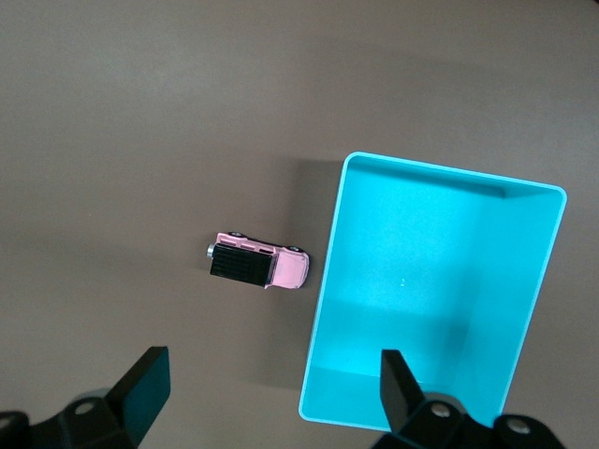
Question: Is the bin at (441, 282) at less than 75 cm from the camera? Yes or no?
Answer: yes

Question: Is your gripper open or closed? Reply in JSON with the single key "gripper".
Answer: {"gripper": "open"}

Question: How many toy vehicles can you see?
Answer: There is one toy vehicle.

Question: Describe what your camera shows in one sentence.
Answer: A small pink and black toy car sits on a plain greyish-brown surface to the left of an empty bright blue container, with black gripper fingers at the bottom of the view.

